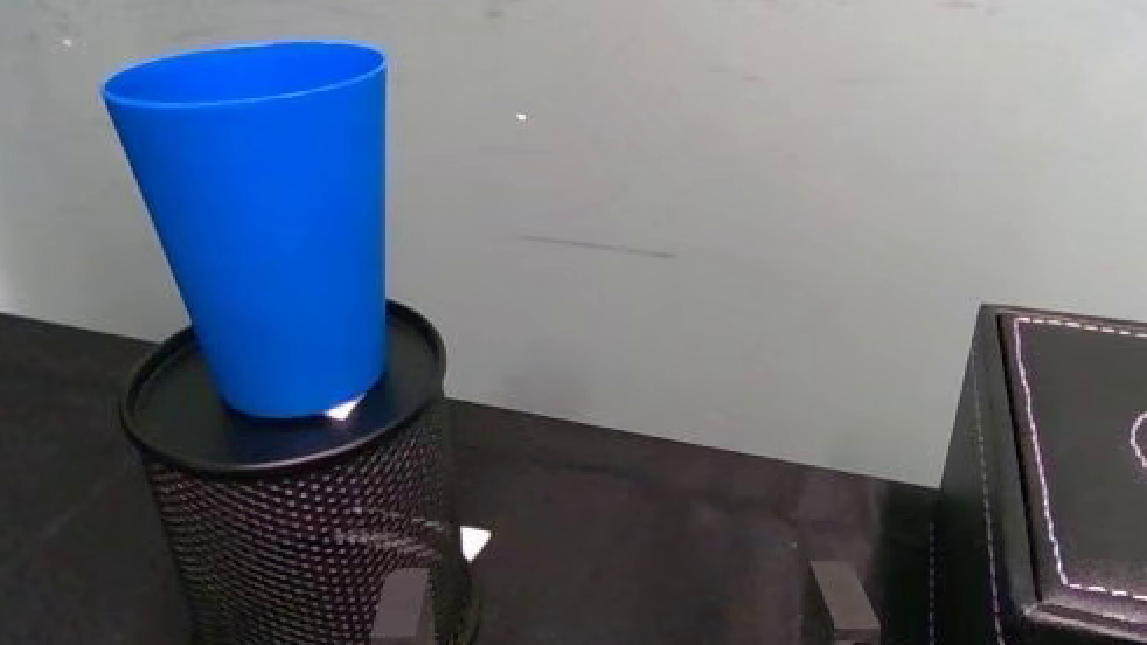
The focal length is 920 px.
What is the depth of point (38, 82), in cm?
78.2
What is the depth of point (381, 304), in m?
0.236
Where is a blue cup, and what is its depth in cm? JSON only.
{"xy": [255, 143], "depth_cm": 18.7}
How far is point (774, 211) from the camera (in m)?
0.590
